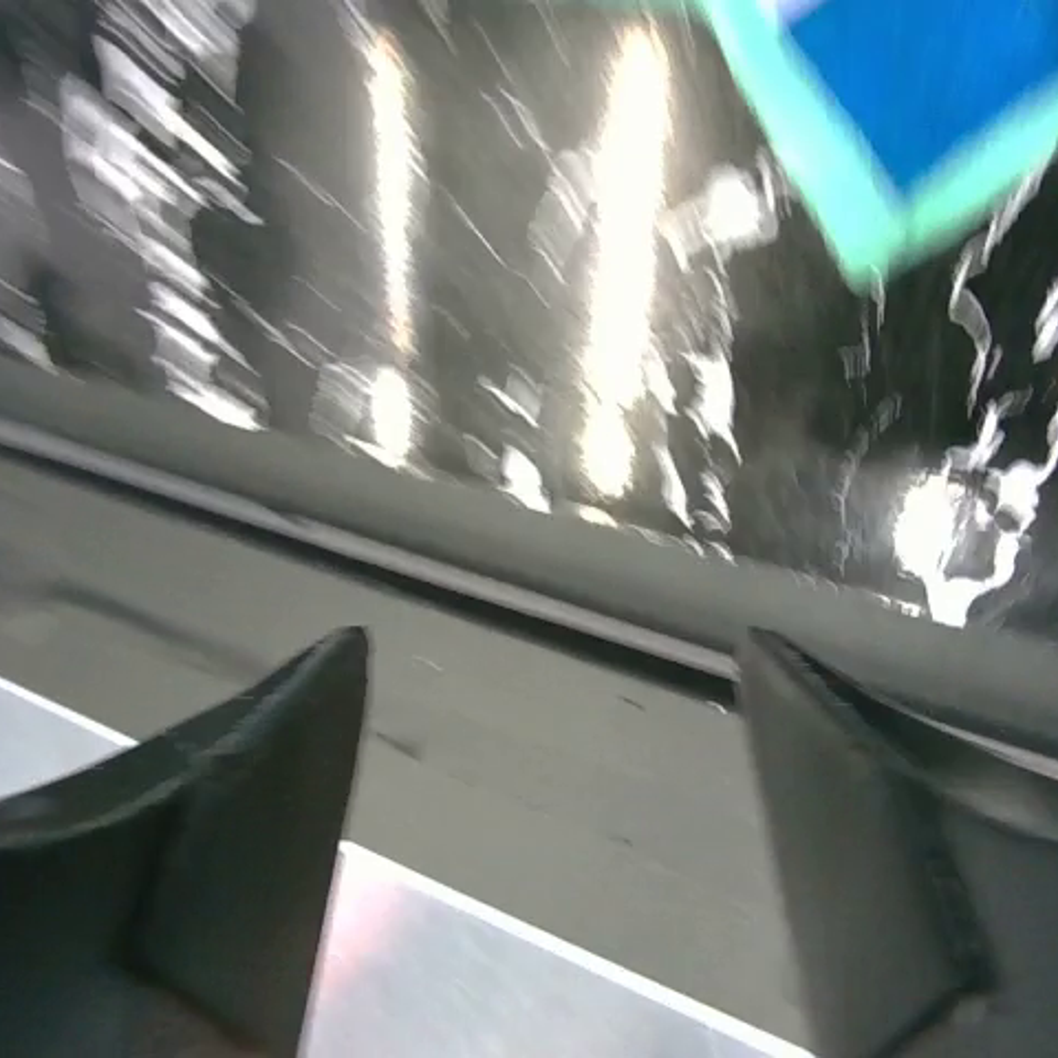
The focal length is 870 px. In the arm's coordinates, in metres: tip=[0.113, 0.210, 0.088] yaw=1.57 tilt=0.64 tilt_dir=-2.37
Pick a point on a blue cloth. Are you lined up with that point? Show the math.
Blue cloth: at (922, 76)
Going straight down, the gripper lands at: (694, 505)
Gap right in the picture: about 0.043 m
Gap up in the picture: about 0.088 m
Picture right, in the arm's axes = (cos(yaw), sin(yaw)) = (cos(1.57), sin(1.57)) = (0.001, 1.000)
Picture up, in the arm's axes = (-sin(yaw), cos(yaw)) = (-1.000, 0.001)
Move = gap right * picture right + gap up * picture up = 0.043 * (0.001, 1.000) + 0.088 * (-1.000, 0.001) = (-0.088, 0.043) m
Goal = tip + move = (0.113, 0.210) + (-0.088, 0.043) = (0.025, 0.253) m
Distance to move = sqrt((-0.088)^2 + 0.043^2) = 0.098 m
Lined up (within 0.02 m)? 0.098 >= 0.02, so no
